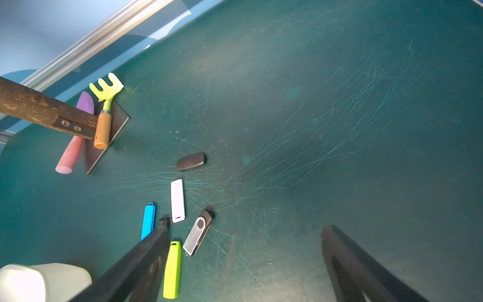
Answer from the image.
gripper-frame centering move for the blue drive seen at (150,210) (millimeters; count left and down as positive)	[+149, +124]
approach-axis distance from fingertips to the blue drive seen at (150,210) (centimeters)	14
